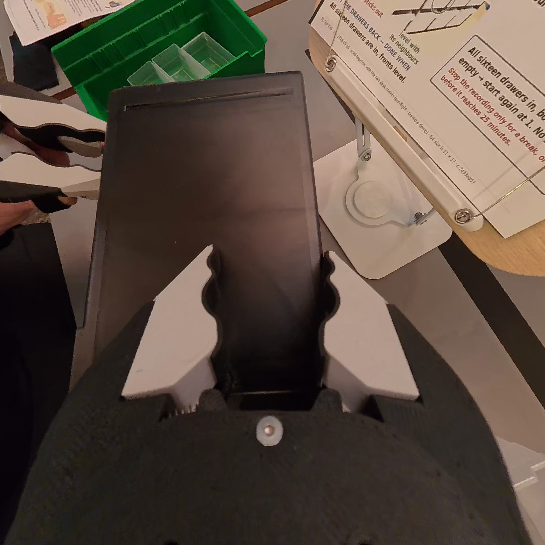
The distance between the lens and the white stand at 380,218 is 14.3 in.
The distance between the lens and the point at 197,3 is 16.2 in.
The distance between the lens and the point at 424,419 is 2.2 in.
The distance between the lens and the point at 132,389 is 2.4 in.
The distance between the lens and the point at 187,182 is 6.5 in.
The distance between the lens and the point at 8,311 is 14.8 in.
